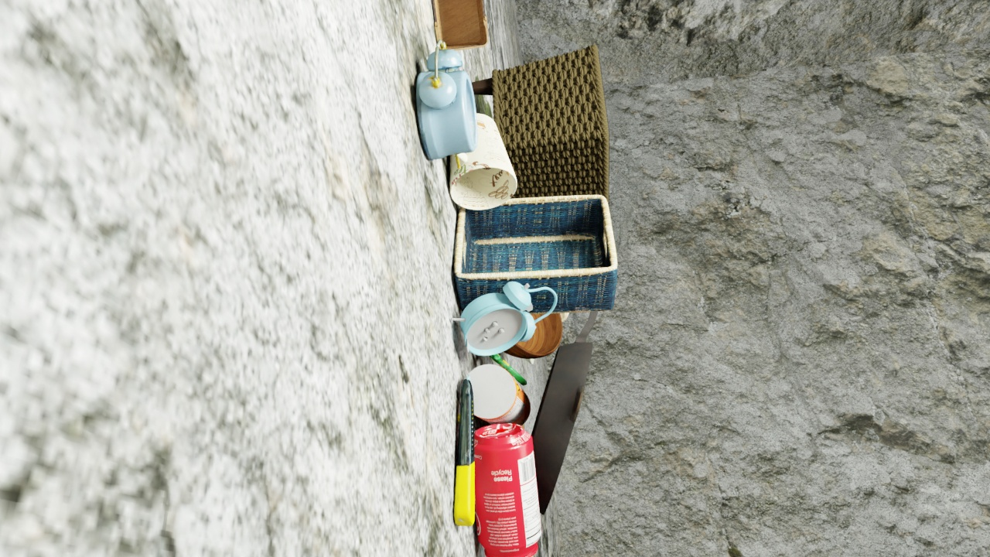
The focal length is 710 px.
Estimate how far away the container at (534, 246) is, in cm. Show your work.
Edge pixels: (453, 256), (616, 256)
Physical size across the view ≈ 20.0 cm
Size in pixels = 616 − 453 = 163 px
Depth = focal length × physical size / size in pixels = 710 × 20.0 / 163 = 87.1 cm
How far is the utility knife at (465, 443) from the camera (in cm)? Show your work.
Edge pixels: (464, 378), (464, 525)
Physical size across the view ≈ 15.5 cm
Size in pixels = 525 − 378 = 147 px
Depth = focal length × physical size / size in pixels = 710 × 15.5 / 147 = 74.9 cm
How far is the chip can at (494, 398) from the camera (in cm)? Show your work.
Edge pixels: (472, 399), (528, 399)
Physical size across the view ≈ 7.1 cm
Size in pixels = 528 − 472 = 56 px
Depth = focal length × physical size / size in pixels = 710 × 7.1 / 56 = 90.0 cm
